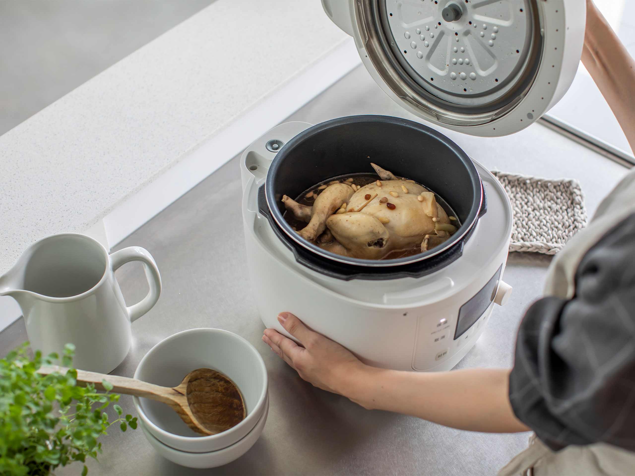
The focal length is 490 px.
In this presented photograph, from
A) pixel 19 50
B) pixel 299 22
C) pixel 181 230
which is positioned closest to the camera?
pixel 181 230

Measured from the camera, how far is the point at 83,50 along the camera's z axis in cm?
173

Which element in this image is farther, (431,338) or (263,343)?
(263,343)

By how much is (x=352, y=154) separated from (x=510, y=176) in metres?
0.47

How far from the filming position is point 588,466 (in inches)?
22.2

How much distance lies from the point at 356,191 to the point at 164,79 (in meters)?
0.70

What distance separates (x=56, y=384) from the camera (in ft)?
1.70

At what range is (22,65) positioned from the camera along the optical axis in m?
1.66

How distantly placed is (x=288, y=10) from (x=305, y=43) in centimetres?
22

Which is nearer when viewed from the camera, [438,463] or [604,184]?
[438,463]

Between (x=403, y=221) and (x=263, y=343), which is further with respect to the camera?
(x=263, y=343)

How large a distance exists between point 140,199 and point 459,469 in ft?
2.73

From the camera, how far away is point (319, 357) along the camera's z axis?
0.71 m

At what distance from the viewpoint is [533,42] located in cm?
61

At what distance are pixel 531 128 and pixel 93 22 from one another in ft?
5.40

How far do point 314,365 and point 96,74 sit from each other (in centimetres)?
138

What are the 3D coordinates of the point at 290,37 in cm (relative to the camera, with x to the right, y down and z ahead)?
(-8, -56, 139)

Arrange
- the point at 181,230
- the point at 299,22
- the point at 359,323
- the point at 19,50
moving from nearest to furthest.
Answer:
the point at 359,323 → the point at 181,230 → the point at 299,22 → the point at 19,50

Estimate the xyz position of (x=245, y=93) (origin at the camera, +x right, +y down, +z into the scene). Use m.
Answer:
(-0.18, -0.36, 1.23)

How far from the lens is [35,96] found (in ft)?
5.11

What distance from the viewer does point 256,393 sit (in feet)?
2.46

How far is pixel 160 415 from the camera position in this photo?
29.5 inches

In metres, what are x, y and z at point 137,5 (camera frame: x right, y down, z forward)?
(-0.75, -0.97, 2.05)
